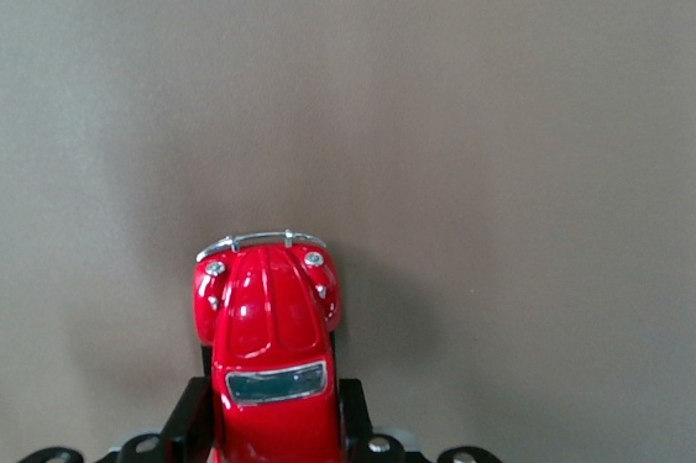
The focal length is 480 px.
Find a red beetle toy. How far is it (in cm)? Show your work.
Location: (266, 288)
Edges: (212, 374), (334, 371)
Size in the image = √((334 − 212)² + (374 − 371)²) = 122 px
Actual size ≈ 3.3 cm
Distance from the camera = focal length × actual size / size in the image = 480 × 3.3 / 122 = 13.0 cm
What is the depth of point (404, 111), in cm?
16.5
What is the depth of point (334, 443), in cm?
12.9
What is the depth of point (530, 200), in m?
0.177
